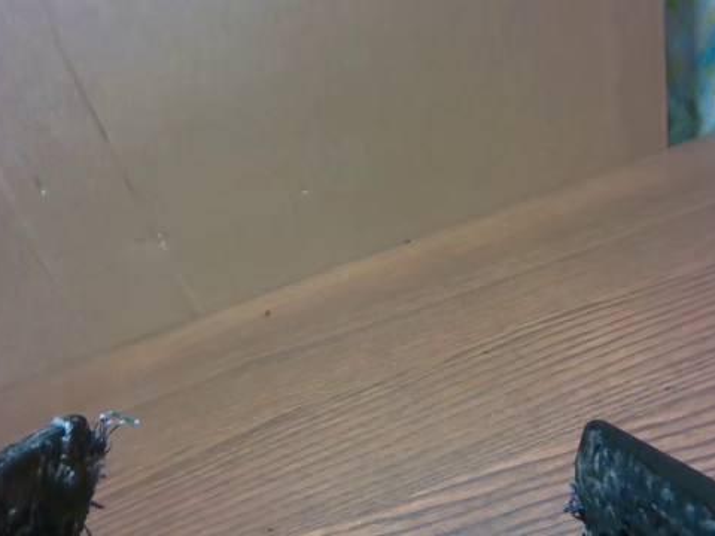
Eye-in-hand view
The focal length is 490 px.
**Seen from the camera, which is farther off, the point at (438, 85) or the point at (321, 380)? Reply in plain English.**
I'd go with the point at (438, 85).

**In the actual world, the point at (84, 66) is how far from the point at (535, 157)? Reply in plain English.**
They're about 54.5cm apart.

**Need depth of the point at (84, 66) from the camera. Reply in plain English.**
Maybe 51.9cm.

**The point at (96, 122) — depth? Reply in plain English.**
54.2cm from the camera.

